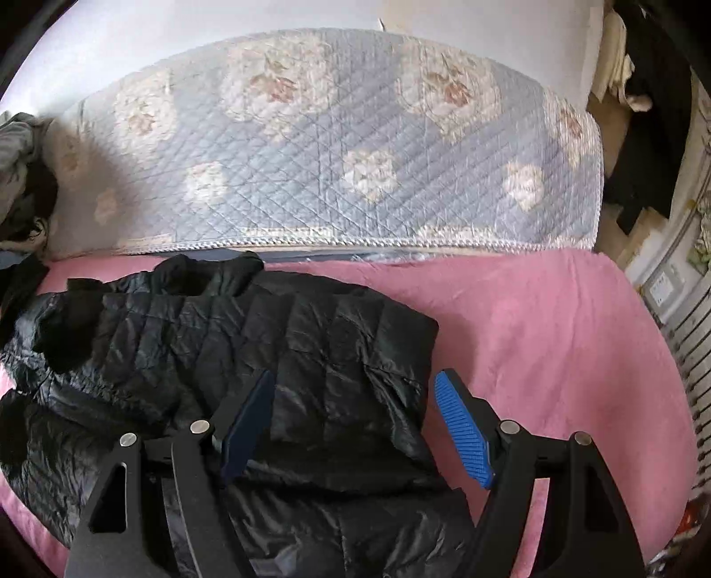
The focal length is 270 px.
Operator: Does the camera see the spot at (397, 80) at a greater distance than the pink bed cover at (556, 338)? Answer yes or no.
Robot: yes
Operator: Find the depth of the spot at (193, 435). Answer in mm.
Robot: 69 millimeters
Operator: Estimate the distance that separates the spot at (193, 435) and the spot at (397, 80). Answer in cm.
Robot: 49.4 centimeters
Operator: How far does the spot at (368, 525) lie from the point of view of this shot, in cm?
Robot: 13.5 centimeters
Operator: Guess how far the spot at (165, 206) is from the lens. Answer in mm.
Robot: 412 millimeters
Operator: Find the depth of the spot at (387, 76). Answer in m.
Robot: 0.337 meters
